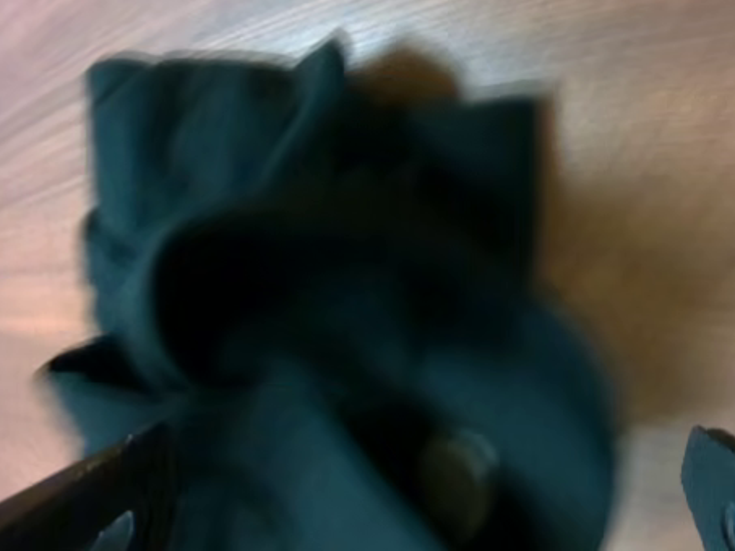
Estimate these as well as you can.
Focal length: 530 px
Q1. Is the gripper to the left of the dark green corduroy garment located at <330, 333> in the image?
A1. nope

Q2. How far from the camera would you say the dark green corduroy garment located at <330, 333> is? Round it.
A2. 6 in

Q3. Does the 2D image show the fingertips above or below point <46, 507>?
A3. above

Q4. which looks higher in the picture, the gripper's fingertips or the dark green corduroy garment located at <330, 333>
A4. the dark green corduroy garment located at <330, 333>

